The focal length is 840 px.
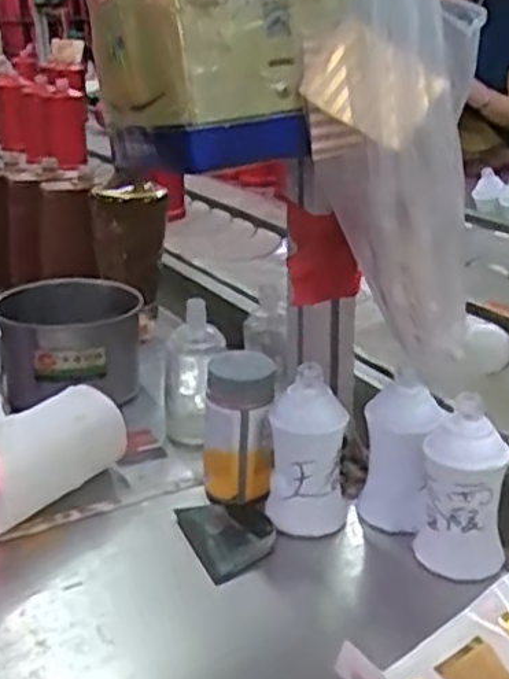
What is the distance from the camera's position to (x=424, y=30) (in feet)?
1.631

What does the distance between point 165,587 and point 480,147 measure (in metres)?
1.768

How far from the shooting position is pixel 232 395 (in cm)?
62.2

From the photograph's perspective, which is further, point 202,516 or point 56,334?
point 56,334

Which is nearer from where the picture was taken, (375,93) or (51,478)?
(375,93)

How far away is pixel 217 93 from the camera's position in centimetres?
50.5

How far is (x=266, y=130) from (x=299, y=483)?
0.247 m

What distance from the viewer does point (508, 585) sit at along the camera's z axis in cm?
43.6

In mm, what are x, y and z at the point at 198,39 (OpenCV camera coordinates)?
(-33, -175, 477)

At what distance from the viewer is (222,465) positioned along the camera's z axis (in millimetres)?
637

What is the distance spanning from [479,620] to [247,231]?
91.0 centimetres

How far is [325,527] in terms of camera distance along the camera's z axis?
2.021ft

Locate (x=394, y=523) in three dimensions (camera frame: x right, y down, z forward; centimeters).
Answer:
(10.2, 13.3, 61.5)

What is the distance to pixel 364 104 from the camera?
1.712 ft

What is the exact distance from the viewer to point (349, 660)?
0.335 metres

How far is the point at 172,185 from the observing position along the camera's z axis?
1215 millimetres

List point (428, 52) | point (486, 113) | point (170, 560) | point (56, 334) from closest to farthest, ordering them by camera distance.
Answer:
point (428, 52) → point (170, 560) → point (56, 334) → point (486, 113)

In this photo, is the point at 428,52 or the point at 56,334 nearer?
the point at 428,52

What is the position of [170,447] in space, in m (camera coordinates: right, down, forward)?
(-0.073, 0.094, 0.737)

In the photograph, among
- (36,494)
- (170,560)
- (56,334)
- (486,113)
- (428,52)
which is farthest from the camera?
(486,113)

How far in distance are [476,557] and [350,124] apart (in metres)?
0.296

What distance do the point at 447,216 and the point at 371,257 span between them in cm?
6.8

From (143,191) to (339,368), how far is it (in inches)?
15.41
